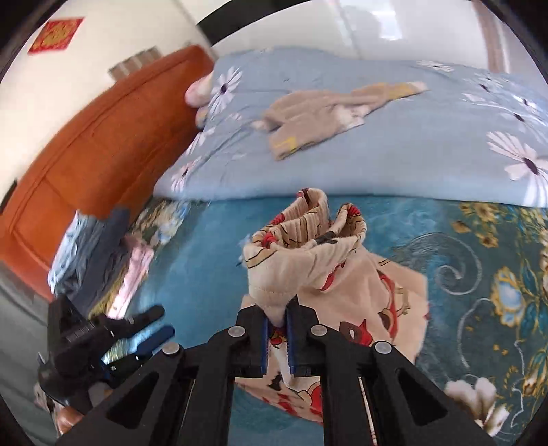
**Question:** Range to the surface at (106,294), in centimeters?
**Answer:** 45.1

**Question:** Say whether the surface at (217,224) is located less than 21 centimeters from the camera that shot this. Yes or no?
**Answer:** no

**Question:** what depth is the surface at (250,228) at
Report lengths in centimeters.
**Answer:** 43.5

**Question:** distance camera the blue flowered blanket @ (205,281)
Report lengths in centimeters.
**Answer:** 40.2

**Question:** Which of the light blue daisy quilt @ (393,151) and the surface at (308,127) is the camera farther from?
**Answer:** surface at (308,127)

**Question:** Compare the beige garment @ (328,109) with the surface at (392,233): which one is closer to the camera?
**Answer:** surface at (392,233)

